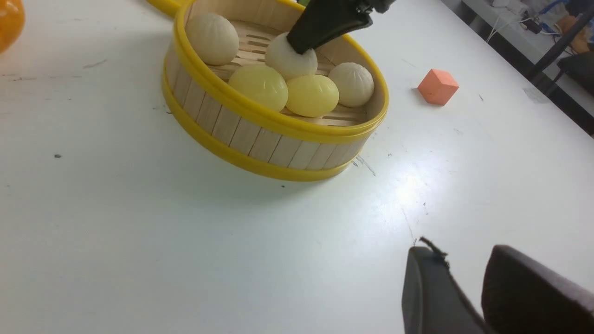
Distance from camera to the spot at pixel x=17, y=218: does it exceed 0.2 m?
Yes

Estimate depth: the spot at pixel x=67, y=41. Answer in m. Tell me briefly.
The distance from the camera to the spot at pixel x=67, y=41 is 0.389 m.

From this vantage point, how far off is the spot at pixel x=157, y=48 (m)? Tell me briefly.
Seen from the camera, the spot at pixel x=157, y=48 lies at a depth of 0.437 m.

